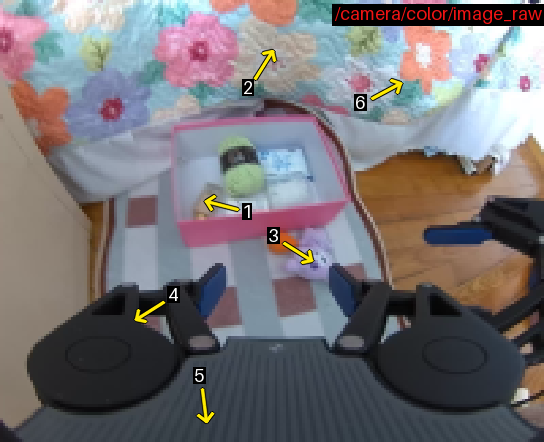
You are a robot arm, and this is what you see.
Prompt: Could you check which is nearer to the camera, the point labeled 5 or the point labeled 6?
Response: The point labeled 5 is nearer the lens.

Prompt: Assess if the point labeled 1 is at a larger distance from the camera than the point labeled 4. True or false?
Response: true

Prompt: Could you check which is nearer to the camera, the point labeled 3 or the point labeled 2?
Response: The point labeled 2, I think.

